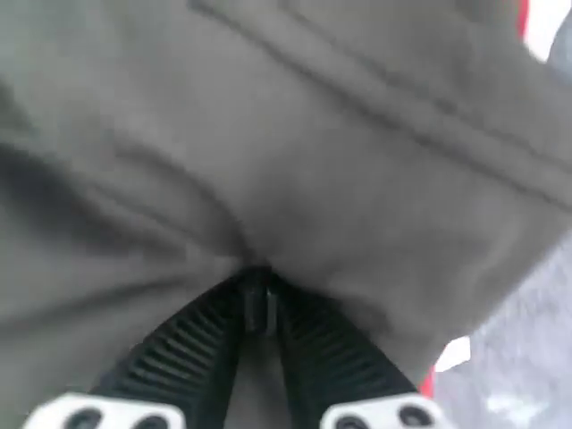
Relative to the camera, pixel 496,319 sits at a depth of nineteen centimetres.
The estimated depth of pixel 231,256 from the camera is thirteen centimetres.
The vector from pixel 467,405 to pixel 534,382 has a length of four centimetres.
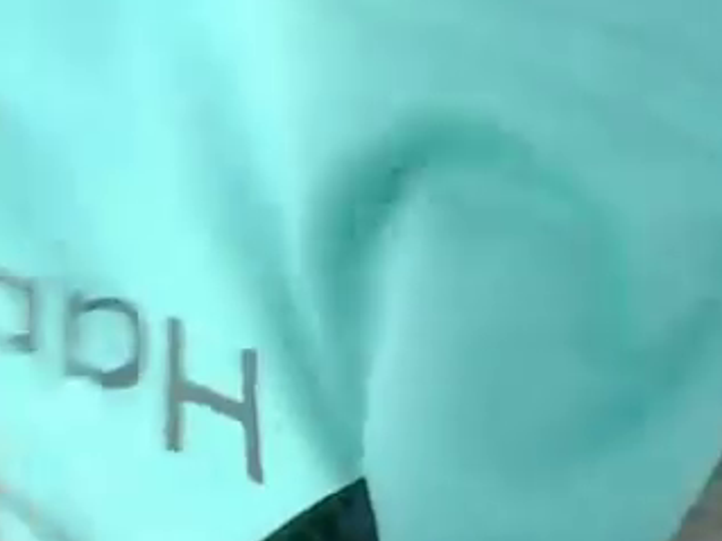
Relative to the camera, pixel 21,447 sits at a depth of nineteen centimetres.
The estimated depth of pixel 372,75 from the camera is fifteen centimetres.
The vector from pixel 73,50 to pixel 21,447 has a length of seven centimetres.
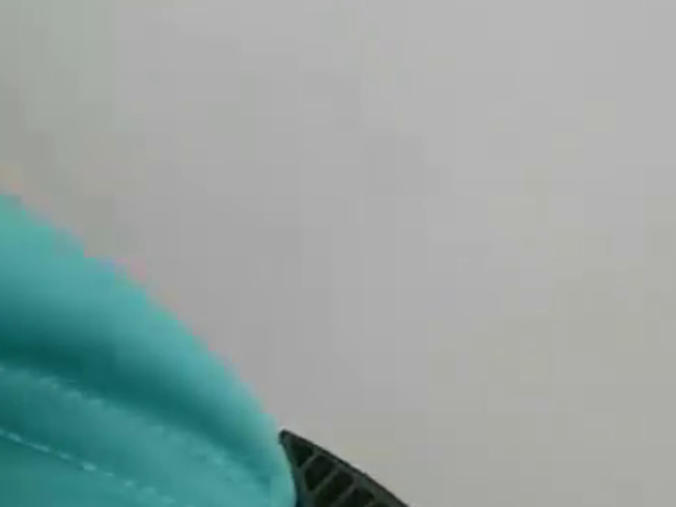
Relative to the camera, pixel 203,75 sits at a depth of forty-seven centimetres.
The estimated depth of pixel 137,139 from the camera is fifty centimetres.
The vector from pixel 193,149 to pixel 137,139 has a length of three centimetres.
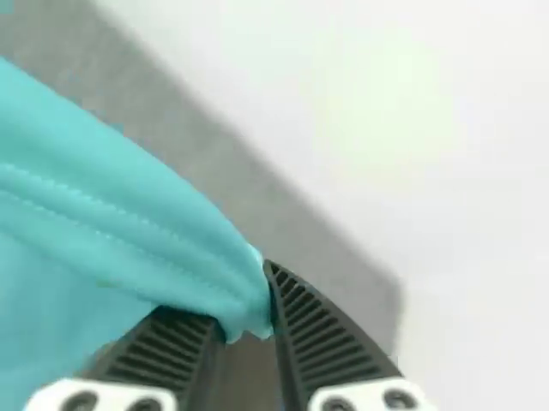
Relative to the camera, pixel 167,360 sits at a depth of nine centimetres.
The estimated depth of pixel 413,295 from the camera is sixty-two centimetres.
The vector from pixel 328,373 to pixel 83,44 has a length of forty-five centimetres.
